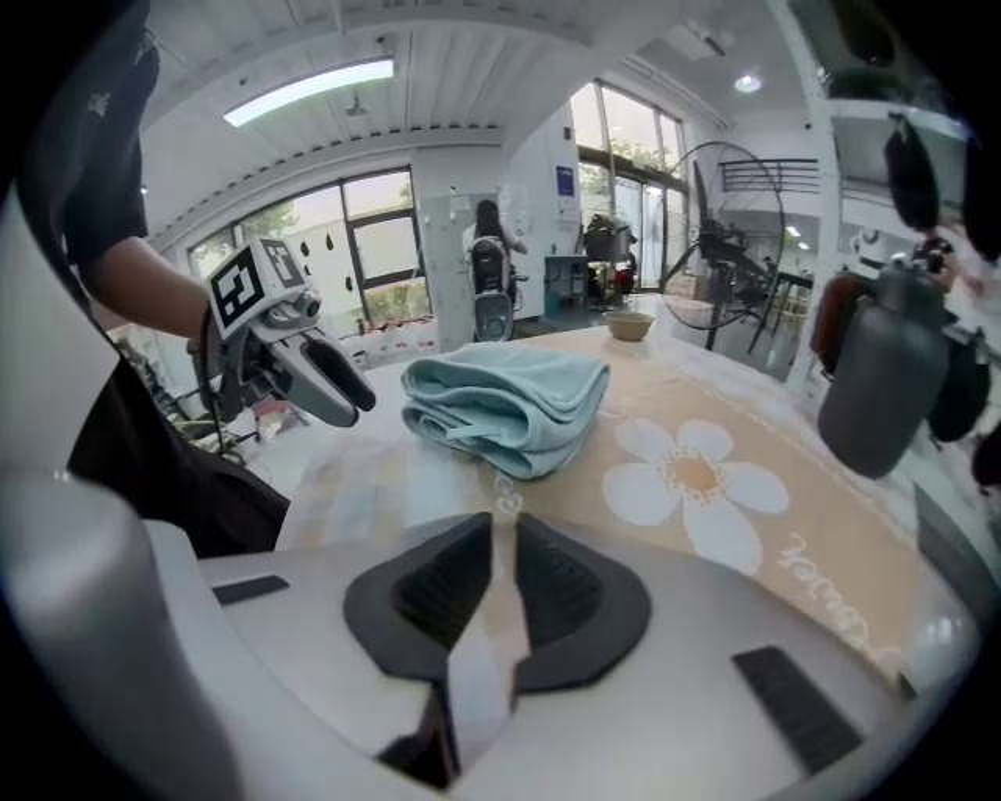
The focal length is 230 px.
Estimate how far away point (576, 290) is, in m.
3.434
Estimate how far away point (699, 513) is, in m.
0.138
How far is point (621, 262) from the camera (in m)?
3.296
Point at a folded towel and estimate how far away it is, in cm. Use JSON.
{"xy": [509, 405], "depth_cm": 17.4}
